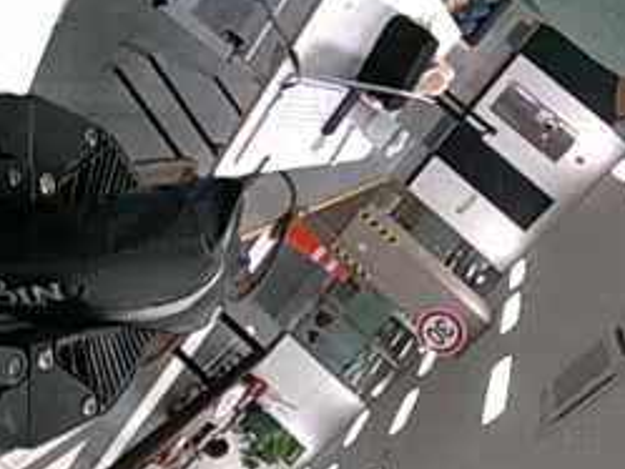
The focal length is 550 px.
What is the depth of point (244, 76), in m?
2.479
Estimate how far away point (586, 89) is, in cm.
850.5
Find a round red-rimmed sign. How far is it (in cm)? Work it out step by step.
Location: (440, 327)
Edges: (420, 332), (465, 332)
Apparent size = 465 - 420 = 45 px
Real size ~ 40.7 cm
Distance = focal length * real size / apparent size = 550 * 40.7 / 45 = 497.4 cm
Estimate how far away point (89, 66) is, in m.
1.691
